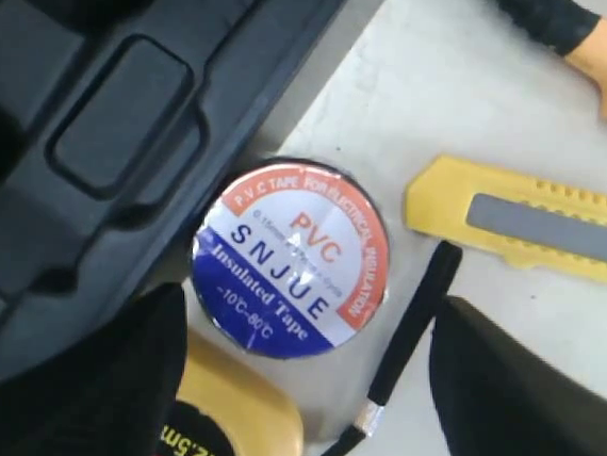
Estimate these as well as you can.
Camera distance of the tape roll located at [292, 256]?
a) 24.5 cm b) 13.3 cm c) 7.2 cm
b
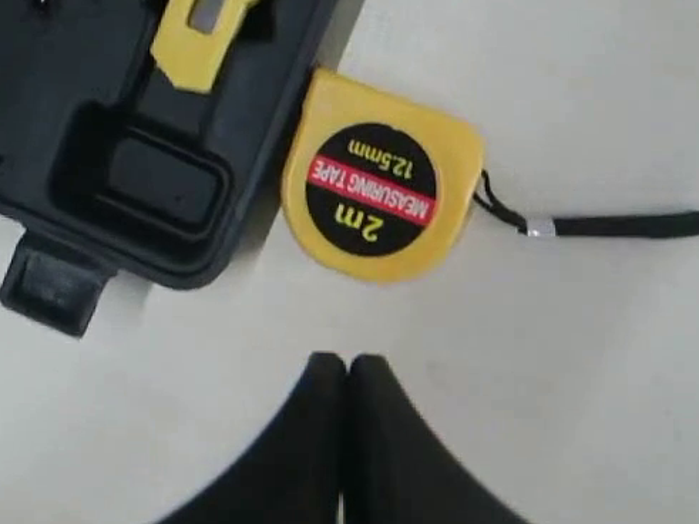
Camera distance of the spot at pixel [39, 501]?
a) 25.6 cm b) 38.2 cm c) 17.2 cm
a
